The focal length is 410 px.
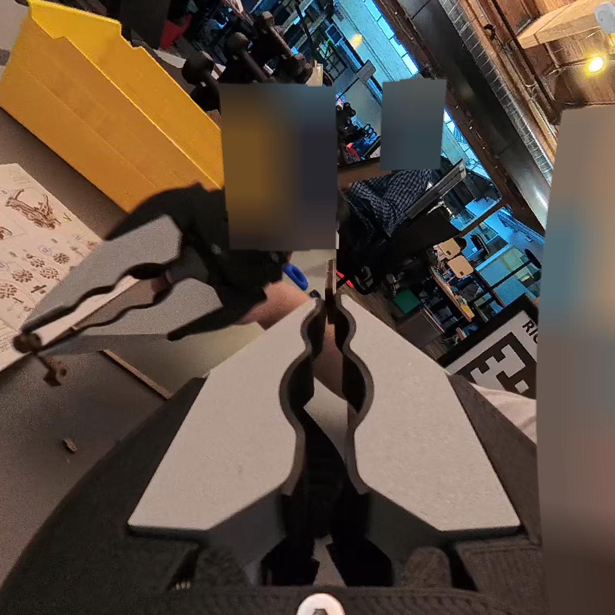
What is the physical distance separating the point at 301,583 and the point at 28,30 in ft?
1.741

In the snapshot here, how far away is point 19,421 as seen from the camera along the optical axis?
0.802 feet

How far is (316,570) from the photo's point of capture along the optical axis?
334mm

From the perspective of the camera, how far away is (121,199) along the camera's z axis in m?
0.476

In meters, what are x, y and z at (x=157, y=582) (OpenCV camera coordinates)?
(-0.021, 0.039, 0.056)

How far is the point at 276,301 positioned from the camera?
35.3cm

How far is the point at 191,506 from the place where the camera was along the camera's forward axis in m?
0.067

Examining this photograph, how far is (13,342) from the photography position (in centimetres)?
22.1

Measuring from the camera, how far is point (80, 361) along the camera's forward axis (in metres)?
0.304

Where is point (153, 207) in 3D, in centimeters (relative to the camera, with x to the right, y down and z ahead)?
(-9.1, -5.8, 25.9)

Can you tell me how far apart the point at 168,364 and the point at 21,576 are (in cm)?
32.2

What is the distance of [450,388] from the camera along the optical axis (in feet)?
0.290

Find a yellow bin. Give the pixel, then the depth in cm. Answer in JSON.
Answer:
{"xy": [99, 97], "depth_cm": 42.1}
